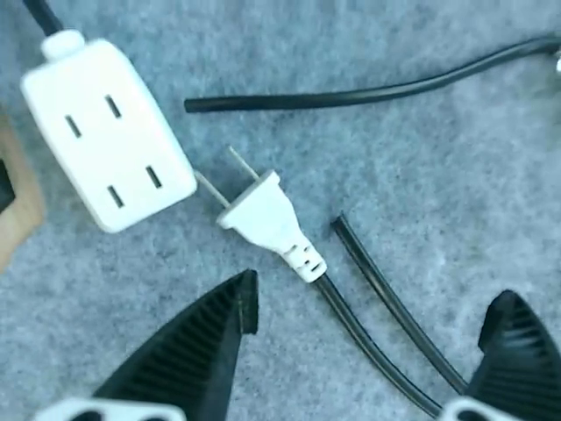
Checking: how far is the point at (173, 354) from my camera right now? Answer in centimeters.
Roughly 8.9 cm from the viewpoint.
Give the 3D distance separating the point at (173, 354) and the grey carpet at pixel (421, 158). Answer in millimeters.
Approximately 98 mm.
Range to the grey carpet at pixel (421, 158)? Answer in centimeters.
Roughly 13.4 cm from the viewpoint.
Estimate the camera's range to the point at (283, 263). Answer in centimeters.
Close to 13.4 cm.
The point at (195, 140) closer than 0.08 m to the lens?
No
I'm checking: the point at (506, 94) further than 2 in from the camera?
Yes
